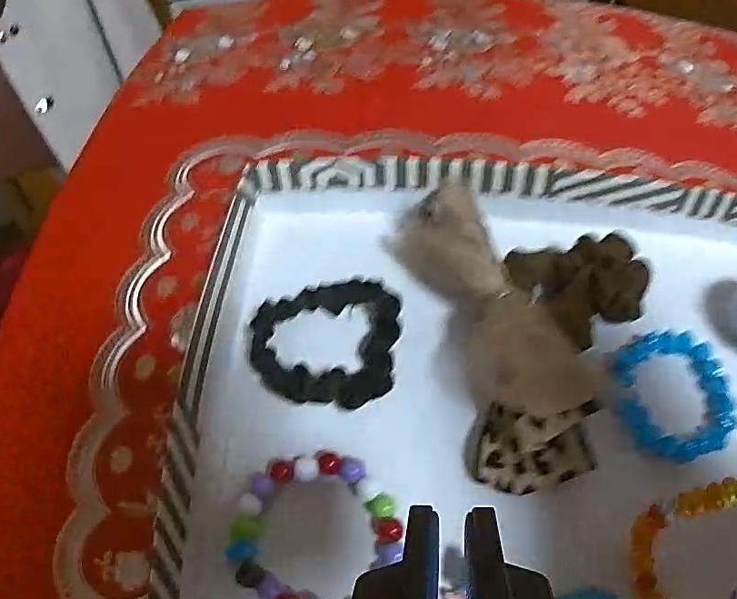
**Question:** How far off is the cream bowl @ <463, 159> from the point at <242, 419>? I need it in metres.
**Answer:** Not in view.

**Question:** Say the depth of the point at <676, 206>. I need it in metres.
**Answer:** 0.255m.

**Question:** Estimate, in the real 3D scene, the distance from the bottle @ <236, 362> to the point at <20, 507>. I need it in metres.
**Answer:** Not in the image.

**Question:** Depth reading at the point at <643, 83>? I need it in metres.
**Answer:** 0.375m.

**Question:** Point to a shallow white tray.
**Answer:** <418, 190>

